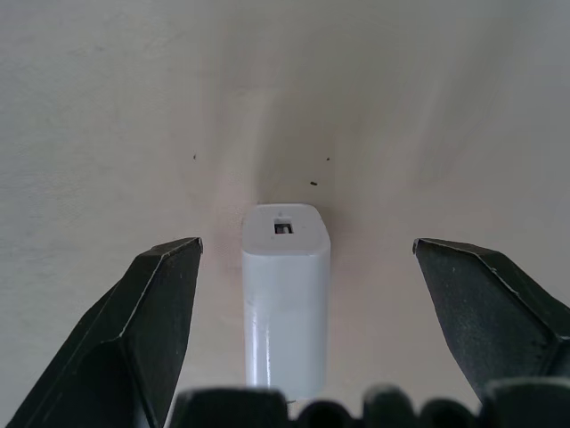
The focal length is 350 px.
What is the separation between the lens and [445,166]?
12.4 cm

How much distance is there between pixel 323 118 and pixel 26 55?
0.294 ft

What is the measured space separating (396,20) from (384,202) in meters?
0.058

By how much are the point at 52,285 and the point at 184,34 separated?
4.05 inches

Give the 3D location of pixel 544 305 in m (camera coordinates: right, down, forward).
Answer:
(0.049, 0.017, 0.064)

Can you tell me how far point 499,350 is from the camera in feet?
0.228

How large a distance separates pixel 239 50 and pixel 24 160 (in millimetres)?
77

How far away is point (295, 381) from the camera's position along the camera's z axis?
0.104 metres

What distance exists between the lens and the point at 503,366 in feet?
0.225

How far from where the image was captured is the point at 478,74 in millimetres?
112

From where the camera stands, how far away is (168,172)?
0.117 metres

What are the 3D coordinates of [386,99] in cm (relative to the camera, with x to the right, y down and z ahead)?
(3.4, -3.7, 11.3)

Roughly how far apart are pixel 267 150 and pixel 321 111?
0.070 feet

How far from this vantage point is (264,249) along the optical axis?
9.7cm

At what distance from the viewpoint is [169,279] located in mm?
77

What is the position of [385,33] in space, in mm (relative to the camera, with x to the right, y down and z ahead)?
(32, -54, 105)

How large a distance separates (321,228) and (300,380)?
4.6 centimetres

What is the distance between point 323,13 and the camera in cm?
10.2
